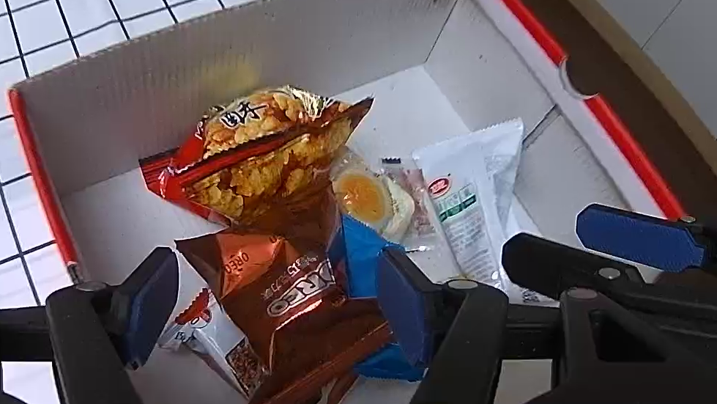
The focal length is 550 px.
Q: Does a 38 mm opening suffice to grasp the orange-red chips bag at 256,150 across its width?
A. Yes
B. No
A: B
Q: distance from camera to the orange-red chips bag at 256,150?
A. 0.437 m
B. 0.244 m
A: B
